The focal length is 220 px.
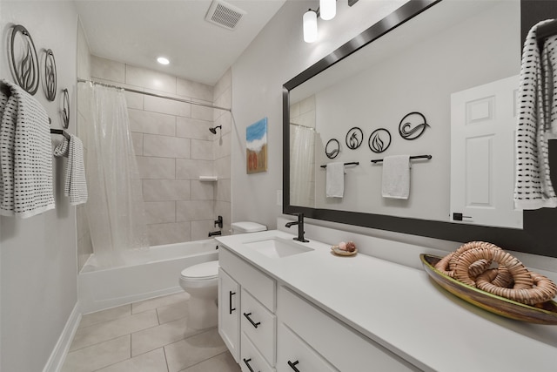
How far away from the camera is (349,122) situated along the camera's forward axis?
128cm

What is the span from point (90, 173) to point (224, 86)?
1819 mm

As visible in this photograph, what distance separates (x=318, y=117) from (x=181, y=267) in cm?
214

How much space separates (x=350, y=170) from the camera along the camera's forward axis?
1281 mm

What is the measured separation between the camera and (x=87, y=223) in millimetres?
2252

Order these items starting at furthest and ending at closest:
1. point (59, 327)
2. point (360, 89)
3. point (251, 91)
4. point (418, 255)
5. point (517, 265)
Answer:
point (251, 91), point (59, 327), point (360, 89), point (418, 255), point (517, 265)

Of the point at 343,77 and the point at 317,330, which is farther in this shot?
the point at 343,77

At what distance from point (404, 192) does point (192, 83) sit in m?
3.19

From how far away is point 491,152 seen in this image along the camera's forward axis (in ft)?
2.50

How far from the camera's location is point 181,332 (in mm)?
1740

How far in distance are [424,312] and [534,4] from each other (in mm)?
1006

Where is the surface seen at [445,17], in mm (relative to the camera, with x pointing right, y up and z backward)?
(674, 679, -893)

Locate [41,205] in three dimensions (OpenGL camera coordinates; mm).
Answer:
(-1001, -81, -932)

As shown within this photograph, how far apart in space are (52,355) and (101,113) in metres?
1.96

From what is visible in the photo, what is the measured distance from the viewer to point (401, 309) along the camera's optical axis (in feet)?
2.06

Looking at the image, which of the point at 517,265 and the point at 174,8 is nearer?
the point at 517,265

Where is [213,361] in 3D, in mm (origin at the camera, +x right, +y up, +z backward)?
(-428, -1155, -1459)

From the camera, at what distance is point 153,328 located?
1800 millimetres

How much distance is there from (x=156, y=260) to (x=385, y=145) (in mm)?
2790

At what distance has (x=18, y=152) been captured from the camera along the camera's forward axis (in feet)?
2.58

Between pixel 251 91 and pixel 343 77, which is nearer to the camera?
pixel 343 77

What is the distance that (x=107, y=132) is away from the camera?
2193 mm

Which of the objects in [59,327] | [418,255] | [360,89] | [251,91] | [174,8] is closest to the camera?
[418,255]
